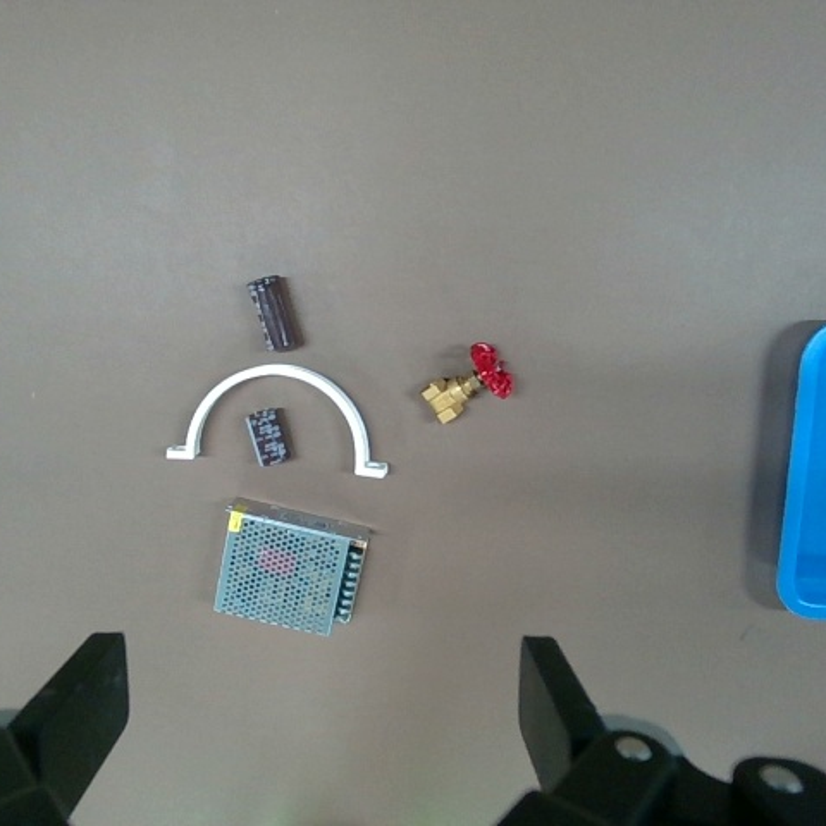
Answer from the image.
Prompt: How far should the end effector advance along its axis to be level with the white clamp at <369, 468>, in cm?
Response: In the pointing direction, the distance still to close between the jaws and the white clamp at <369, 468> is 43.0 cm.

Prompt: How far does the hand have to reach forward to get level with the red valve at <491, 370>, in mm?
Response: The along-axis distance from the fingertips to the red valve at <491, 370> works out to 396 mm.

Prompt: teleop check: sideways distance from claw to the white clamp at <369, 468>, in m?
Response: The left-right offset of the white clamp at <369, 468> with respect to the end effector is 0.013 m right.

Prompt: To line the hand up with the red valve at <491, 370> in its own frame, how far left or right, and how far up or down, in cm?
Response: To line the gripper up with the red valve at <491, 370> in its own frame, it should move 11.4 cm right and 6.9 cm up.

